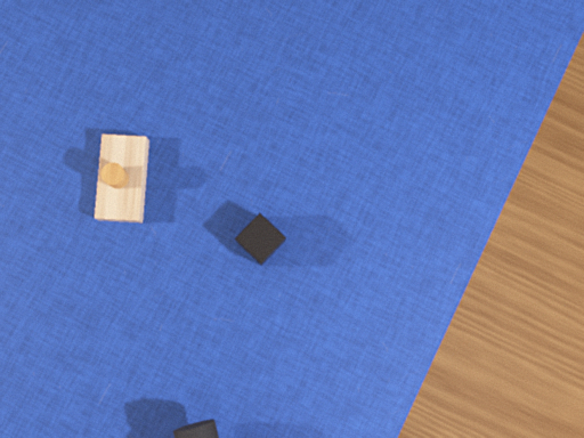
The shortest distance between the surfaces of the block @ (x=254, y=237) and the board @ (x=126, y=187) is 7 cm.
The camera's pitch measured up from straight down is 8°.
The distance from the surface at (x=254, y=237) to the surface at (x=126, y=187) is 11 cm.
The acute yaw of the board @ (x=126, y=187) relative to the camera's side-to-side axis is 87°.
